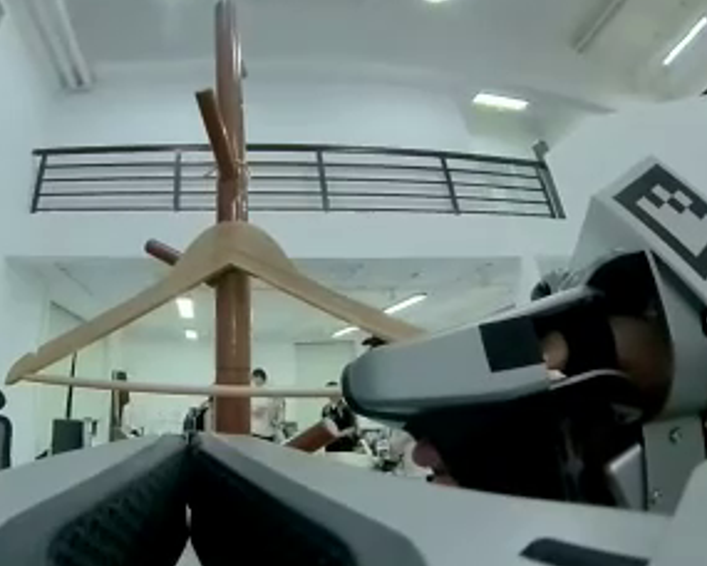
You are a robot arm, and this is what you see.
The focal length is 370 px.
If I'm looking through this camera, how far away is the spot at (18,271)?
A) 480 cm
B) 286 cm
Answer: B
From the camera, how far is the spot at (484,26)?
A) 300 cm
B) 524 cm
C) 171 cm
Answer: B
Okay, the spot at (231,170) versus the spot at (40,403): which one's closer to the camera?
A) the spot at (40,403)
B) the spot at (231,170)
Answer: B
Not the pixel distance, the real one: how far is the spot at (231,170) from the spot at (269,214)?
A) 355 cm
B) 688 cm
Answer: A
